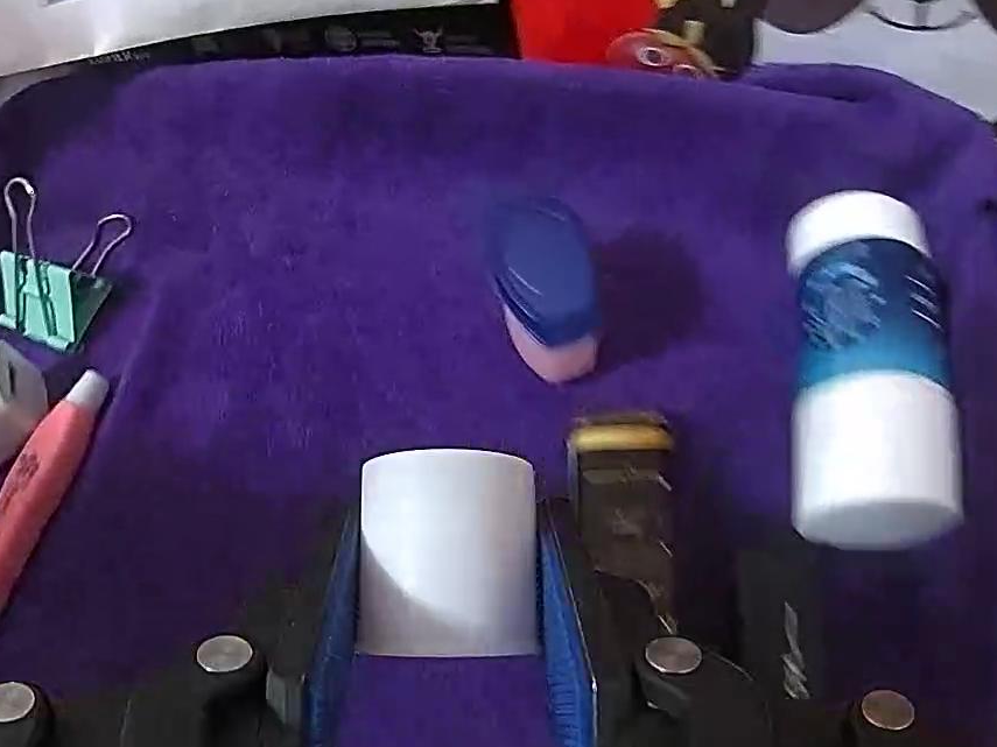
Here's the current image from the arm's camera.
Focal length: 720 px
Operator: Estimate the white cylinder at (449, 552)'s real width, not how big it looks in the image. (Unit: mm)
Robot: 26 millimeters
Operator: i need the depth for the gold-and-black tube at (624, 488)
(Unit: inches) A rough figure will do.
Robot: 6 inches
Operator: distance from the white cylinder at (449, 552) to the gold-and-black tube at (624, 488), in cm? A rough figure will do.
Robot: 6 centimeters
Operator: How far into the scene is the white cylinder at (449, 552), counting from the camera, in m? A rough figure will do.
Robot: 0.10 meters
